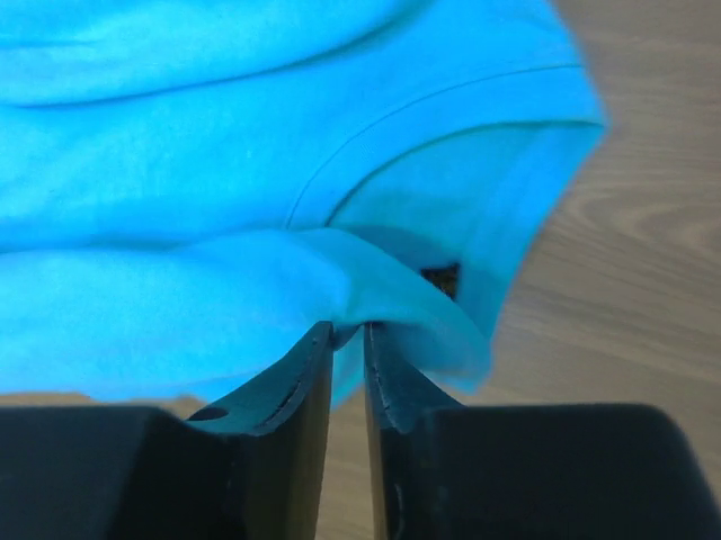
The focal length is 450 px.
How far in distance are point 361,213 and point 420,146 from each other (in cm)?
3.6

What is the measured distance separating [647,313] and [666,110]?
0.258ft

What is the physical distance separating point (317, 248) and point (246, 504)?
0.127 m

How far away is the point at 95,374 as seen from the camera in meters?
0.210

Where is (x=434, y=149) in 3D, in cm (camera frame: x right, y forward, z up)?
(2.8, 17.4, 4.9)

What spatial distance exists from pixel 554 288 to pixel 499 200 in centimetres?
4.5

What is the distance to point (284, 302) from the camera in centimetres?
16.7

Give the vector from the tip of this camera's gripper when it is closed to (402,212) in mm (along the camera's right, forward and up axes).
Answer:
(21, 32, 44)

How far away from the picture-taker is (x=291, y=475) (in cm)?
6.8

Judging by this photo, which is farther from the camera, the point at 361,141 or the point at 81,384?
the point at 81,384

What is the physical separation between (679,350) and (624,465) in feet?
0.621

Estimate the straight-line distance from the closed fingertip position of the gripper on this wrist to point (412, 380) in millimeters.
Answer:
60

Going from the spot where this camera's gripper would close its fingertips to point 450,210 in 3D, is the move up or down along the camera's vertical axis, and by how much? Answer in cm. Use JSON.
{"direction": "up", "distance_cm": 4.4}

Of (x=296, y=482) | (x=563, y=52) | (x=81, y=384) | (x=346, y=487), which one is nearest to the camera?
(x=296, y=482)

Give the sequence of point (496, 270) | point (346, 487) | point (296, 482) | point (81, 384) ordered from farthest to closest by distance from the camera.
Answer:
point (346, 487), point (81, 384), point (496, 270), point (296, 482)

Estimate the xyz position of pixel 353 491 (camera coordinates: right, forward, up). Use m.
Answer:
(-0.005, 0.246, -0.121)

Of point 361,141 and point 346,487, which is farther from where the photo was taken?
point 346,487

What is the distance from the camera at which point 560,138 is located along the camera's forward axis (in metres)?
0.167

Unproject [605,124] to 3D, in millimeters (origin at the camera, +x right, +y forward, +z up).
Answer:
(90, 164, 55)

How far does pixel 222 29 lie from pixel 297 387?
0.143m

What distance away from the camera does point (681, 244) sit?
17.0 centimetres

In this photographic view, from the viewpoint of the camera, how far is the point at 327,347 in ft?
0.399

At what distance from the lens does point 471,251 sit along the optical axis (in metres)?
0.182

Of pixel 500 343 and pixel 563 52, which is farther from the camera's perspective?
pixel 500 343

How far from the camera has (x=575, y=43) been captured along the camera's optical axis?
159 millimetres

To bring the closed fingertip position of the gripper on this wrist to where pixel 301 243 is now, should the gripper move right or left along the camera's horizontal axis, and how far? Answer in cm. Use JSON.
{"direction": "left", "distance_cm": 1.9}

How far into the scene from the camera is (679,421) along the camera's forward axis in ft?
0.625
